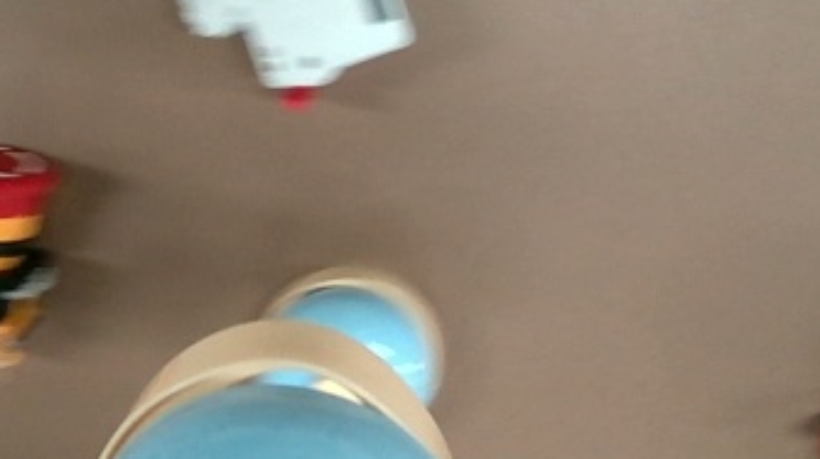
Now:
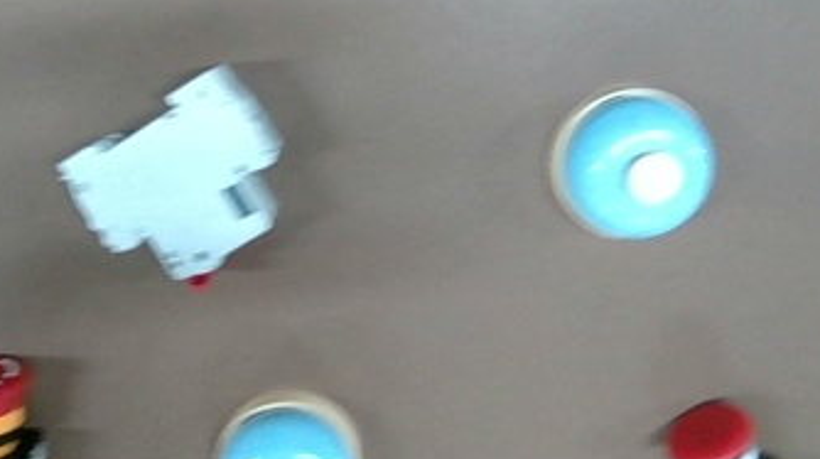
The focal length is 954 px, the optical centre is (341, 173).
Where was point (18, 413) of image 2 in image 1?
[32, 220]
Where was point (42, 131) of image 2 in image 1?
out of view
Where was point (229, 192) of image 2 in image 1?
out of view
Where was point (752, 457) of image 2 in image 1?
out of view
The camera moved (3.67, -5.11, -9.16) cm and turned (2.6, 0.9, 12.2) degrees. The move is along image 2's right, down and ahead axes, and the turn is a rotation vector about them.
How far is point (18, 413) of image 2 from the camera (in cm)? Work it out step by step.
Same point in image 1: (32, 220)
Lens distortion: small
Without the rotation = (32, 220) rotated by (-2.6, -0.9, -12.2) degrees = (36, 330)
Parallax in y = 330 - 413 = -83 px
Pixels from centre = 330 - 173 = 157 px
Depth = (focal length × move down - pixels from centre × move ahead) / parallax = (954 × (-5.11) - 157 × (-9.16)) / (-83) = (-4874.94 - (-1438.12)) / (-83) = -3436.82 / (-83) = 41.4 cm
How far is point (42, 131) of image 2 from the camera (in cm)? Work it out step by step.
Same point in image 1: out of view, so can't triangulate
Estimated depth ≈ 40.9 cm
